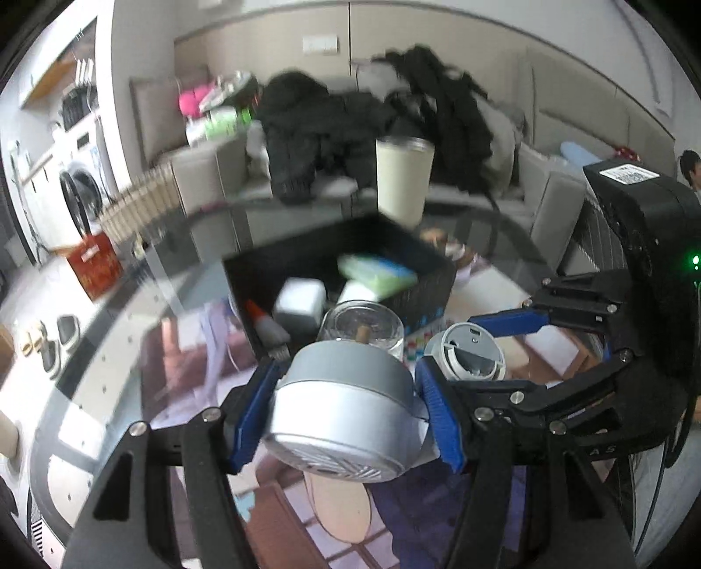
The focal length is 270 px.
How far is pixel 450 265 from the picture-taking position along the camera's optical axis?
8.20 inches

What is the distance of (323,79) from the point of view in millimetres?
1015

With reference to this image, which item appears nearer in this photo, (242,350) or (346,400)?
(346,400)

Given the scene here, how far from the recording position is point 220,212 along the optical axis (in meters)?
0.50

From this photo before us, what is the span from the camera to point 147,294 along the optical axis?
0.30 m

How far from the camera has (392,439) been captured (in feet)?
0.26

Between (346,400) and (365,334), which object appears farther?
(365,334)

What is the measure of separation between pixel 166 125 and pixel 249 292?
4.256 ft

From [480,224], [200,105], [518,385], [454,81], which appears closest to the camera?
[518,385]

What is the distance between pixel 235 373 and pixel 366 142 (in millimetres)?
779

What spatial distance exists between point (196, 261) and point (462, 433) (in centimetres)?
39.8

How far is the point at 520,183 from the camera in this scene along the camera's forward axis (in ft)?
2.50

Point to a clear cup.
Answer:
[361, 325]

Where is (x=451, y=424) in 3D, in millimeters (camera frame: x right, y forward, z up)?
(33, 74, -43)

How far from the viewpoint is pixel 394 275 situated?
24.4 cm

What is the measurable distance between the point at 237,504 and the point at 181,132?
1467 millimetres

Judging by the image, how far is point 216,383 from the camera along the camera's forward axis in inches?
8.15

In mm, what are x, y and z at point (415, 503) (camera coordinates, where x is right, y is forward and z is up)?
(46, 136, -144)
